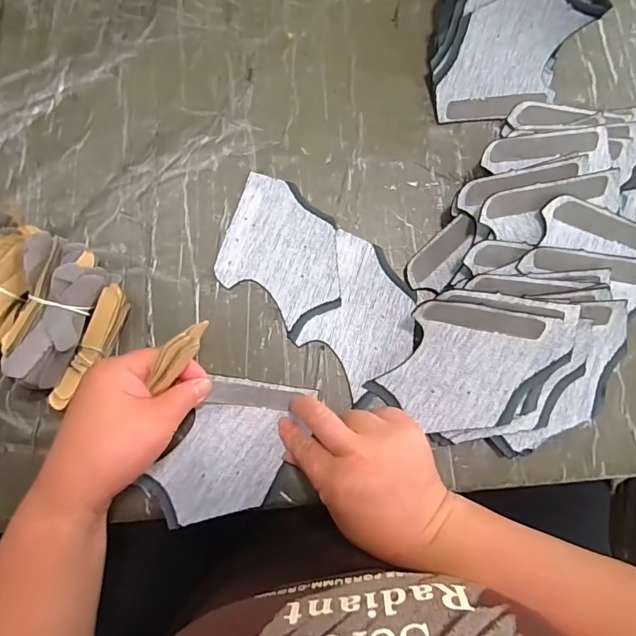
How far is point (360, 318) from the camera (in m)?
0.36
